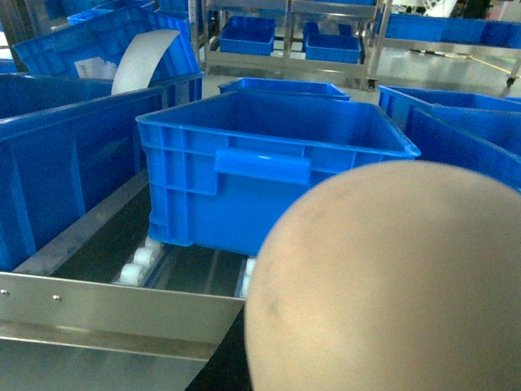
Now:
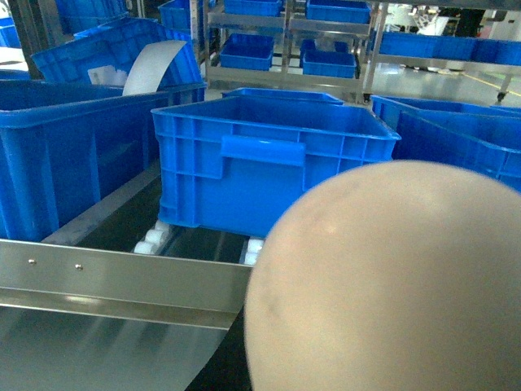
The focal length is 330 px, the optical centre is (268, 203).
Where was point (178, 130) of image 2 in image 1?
[167, 141]
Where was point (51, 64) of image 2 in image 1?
[35, 56]
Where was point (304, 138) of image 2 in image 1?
[310, 152]
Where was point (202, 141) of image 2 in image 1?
[194, 154]
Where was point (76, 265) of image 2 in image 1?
[54, 296]
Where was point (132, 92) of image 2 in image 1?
[120, 89]
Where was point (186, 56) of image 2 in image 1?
[182, 45]
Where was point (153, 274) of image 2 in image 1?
[140, 307]
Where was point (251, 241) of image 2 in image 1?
[249, 261]
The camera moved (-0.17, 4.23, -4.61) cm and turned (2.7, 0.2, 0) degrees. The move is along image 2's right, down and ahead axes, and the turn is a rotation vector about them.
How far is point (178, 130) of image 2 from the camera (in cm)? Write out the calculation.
In image 1: (167, 141)
Lens distortion: small
Without the rotation = (167, 141) rotated by (-2.7, -0.2, 0) degrees = (167, 157)
Parallax in y = 157 − 130 = 27 px
Pixels from centre = 157 − 203 = -46 px
Depth = (focal length × move down − pixels from centre × move ahead) / parallax = (330 × 4.23 − (-46) × (-4.61)) / 27 = (1395.9 − 212.06) / 27 = 1183.84 / 27 = 43.8 cm
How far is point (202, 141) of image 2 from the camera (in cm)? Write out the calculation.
In image 1: (194, 154)
Lens distortion: small
Without the rotation = (194, 154) rotated by (-2.7, -0.2, 0) degrees = (193, 170)
Parallax in y = 170 − 141 = 29 px
Pixels from centre = 170 − 203 = -33 px
Depth = (focal length × move down − pixels from centre × move ahead) / parallax = (330 × 4.23 − (-33) × (-4.61)) / 29 = (1395.9 − 152.13) / 29 = 1243.77 / 29 = 42.9 cm
